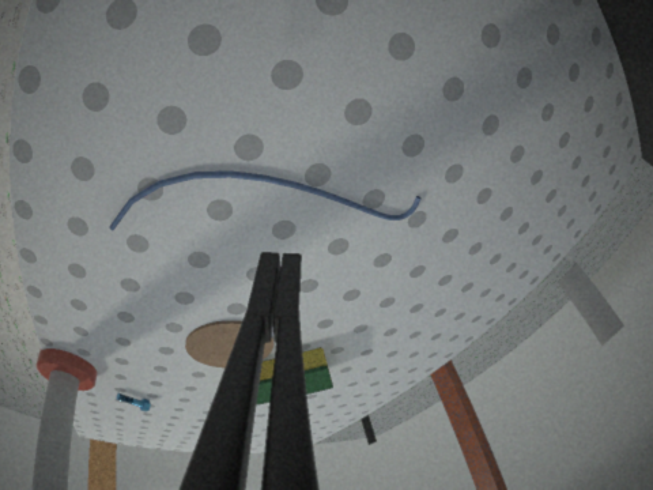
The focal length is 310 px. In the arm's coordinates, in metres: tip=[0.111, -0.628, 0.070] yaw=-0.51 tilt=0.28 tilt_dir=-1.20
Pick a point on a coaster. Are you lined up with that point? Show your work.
Coaster: pixel (216, 342)
Going straight down, the gripper lands at: (264, 171)
Offset right in the picture ≈ -0.063 m
Offset up in the picture ≈ -0.195 m
Picture right, in the arm's axes = (cos(yaw), sin(yaw)) = (cos(-0.51), sin(-0.51)) = (0.873, -0.488)
Picture up, in the arm's axes = (-sin(yaw), cos(yaw)) = (0.488, 0.873)
Move = offset right × picture right + offset up × picture up = -0.063 × (0.873, -0.488) + (-0.195) × (0.488, 0.873) = (-0.150, -0.139) m
New position = tip + move = (0.111, -0.628) + (-0.150, -0.139) = (-0.039, -0.767) m
Distance to move = √((-0.150)² + (-0.139)²) = 0.205 m
Lined up (within 0.02 m)? 0.205 ≥ 0.02, so no
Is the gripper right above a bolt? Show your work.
Bolt: pixel (134, 400)
Going straight down, the gripper lands at: (264, 171)
Offset right in the picture ≈ -0.229 m
Offset up in the picture ≈ -0.347 m
Picture right, in the arm's axes = (cos(yaw), sin(yaw)) = (cos(-0.51), sin(-0.51)) = (0.873, -0.488)
Picture up, in the arm's axes = (-sin(yaw), cos(yaw)) = (0.488, 0.873)
Move = offset right × picture right + offset up × picture up = -0.229 × (0.873, -0.488) + (-0.347) × (0.488, 0.873) = (-0.369, -0.191) m
New position = tip + move = (0.111, -0.628) + (-0.369, -0.191) = (-0.258, -0.819) m
Distance to move = √((-0.369)² + (-0.191)²) = 0.416 m
Lined up (within 0.02 m)? 0.416 ≥ 0.02, so no
